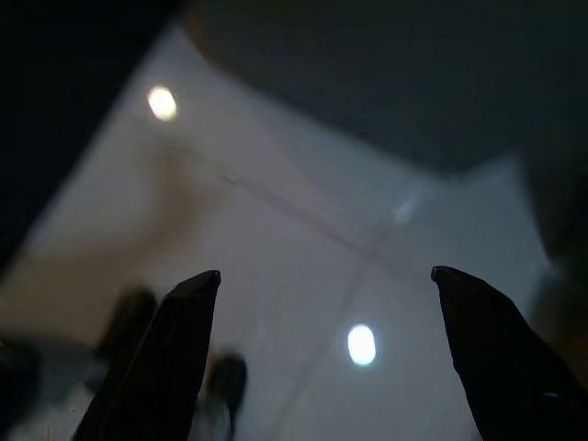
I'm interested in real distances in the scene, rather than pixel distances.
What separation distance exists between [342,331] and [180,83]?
64.8cm

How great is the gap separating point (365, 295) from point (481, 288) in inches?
23.61

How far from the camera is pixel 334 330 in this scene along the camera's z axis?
652mm

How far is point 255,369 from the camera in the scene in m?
0.650

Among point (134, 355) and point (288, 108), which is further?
point (288, 108)

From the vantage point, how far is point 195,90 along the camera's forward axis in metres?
0.841

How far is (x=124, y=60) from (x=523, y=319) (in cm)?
94.6

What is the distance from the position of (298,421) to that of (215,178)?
1.578 ft

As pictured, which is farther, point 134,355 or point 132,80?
point 132,80

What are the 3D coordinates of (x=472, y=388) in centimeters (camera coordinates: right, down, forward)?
(4.4, 4.2, 8.6)

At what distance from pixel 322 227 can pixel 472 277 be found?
61.3 centimetres

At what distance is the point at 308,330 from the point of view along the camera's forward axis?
661mm

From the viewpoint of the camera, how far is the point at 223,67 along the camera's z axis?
2.816 feet

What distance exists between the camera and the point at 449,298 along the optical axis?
0.102 meters

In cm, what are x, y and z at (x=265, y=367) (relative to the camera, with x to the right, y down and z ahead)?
(-4.6, 27.6, 65.4)

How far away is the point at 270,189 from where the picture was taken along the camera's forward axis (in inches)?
29.26

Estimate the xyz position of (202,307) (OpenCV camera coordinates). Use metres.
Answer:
(-0.024, 0.025, 0.097)

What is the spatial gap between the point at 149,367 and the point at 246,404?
625 millimetres

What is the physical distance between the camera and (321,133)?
81.7cm

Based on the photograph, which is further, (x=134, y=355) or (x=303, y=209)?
(x=303, y=209)

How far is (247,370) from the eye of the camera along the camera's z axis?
2.111ft
